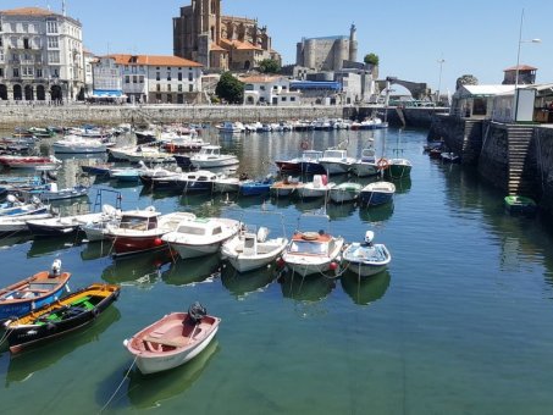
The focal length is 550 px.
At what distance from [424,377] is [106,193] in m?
30.6

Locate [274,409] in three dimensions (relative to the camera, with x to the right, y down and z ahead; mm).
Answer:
(-69, 4947, 13437)

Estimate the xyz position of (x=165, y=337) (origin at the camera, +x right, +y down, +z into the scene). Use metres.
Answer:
(-3.20, 3.73, 15.56)

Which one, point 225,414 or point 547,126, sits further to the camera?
point 547,126

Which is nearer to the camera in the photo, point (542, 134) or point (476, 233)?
point (476, 233)

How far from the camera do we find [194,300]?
20.2 metres

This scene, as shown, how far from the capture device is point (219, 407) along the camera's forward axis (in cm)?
1355

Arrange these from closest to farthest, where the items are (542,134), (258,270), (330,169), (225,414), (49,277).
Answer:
(225,414), (49,277), (258,270), (542,134), (330,169)

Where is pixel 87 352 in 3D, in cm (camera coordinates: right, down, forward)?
(-563, 430, 1597)

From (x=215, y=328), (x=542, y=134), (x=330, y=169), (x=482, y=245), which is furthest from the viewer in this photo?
(x=330, y=169)

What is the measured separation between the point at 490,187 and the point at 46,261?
34366 millimetres

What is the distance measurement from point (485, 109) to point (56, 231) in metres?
52.0

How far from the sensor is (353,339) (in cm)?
1739

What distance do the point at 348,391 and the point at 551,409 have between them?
16.3ft

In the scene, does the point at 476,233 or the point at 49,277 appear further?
the point at 476,233

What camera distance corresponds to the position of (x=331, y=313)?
63.9 ft

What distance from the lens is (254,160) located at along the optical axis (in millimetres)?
61841

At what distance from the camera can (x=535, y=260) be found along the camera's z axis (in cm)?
2608

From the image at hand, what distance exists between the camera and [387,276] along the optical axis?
2319 cm

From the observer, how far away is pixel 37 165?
48275mm

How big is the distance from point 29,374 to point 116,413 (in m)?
3.32

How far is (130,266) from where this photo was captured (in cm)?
2387

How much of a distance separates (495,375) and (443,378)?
1.53m
